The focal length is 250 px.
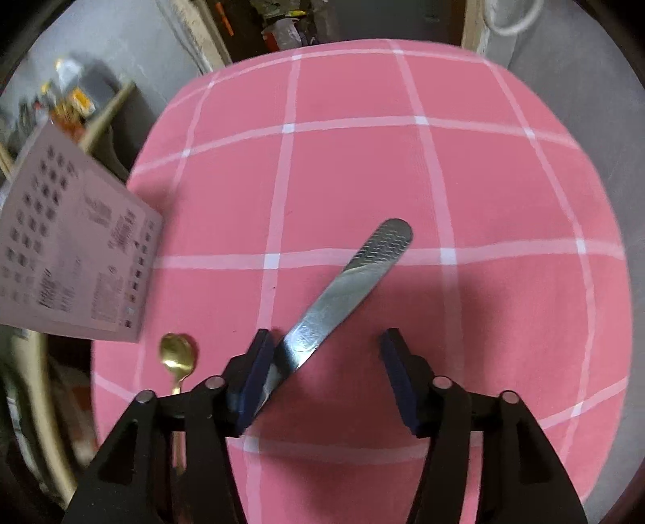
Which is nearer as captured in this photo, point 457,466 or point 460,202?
point 457,466

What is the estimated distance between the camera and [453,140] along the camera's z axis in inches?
5.88

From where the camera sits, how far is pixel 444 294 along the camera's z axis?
127 mm

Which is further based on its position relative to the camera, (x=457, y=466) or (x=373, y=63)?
(x=373, y=63)

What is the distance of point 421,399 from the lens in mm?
73

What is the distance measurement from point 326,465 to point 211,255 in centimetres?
15.4

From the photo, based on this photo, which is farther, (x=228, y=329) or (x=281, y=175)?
(x=281, y=175)

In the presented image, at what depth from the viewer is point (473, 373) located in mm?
112

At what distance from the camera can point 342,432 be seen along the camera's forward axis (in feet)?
0.379

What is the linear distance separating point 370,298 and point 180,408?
106 mm

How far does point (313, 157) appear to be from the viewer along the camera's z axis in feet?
0.546

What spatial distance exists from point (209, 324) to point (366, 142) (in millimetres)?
165

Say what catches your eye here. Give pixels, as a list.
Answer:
- silver utensil handle (351, 278)
- gold spoon (177, 357)

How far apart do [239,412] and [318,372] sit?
6.3 cm

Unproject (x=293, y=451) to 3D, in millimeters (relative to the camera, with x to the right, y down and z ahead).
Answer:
(-17, 104, 116)

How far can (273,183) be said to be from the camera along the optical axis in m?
0.167

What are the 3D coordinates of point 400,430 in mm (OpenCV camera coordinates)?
(41, 86, 110)

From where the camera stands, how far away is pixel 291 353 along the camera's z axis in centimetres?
13.0
